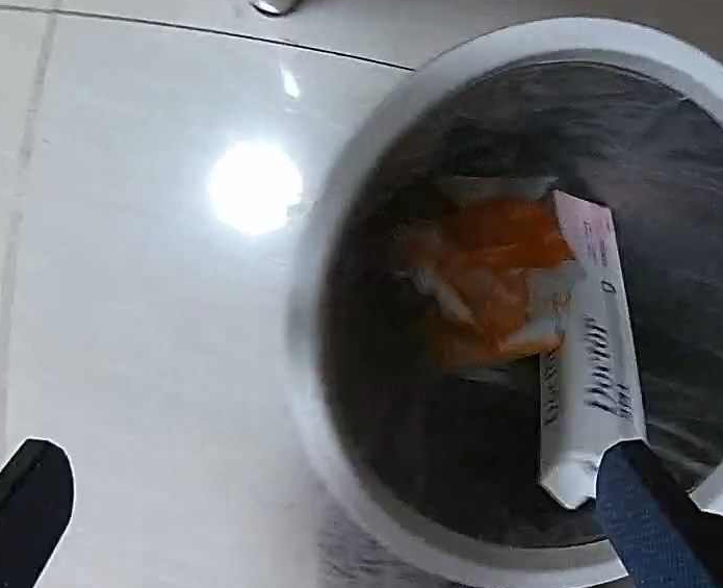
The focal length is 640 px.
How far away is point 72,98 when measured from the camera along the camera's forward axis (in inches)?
18.84

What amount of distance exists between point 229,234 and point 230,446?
187mm

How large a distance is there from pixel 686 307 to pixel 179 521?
46.9cm

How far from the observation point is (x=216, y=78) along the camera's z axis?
0.48 meters

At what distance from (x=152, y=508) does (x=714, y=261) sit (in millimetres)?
507

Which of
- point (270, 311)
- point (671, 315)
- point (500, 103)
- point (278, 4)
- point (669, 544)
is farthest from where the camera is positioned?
point (270, 311)

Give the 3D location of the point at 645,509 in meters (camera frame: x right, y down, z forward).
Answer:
(0.050, 0.038, 0.099)

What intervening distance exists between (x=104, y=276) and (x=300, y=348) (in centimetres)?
33.1

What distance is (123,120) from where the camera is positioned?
0.48 meters

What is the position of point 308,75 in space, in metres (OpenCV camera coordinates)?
(-0.041, -0.172, 0.482)

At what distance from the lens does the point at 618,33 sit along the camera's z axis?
0.23 metres

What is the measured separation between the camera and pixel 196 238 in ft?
1.66

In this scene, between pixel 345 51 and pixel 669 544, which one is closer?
pixel 669 544

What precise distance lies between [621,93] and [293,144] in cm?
28.8

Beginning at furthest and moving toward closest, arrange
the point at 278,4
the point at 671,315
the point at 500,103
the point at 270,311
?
1. the point at 270,311
2. the point at 278,4
3. the point at 671,315
4. the point at 500,103

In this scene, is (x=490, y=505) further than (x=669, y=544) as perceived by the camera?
Yes

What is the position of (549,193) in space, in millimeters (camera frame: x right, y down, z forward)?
(113, -59, 368)

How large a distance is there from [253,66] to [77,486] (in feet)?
1.37

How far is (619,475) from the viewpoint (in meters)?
0.11

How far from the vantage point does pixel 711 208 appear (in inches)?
11.51

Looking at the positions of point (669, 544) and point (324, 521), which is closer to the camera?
point (669, 544)

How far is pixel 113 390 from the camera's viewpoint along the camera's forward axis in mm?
530

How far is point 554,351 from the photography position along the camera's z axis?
33.4cm
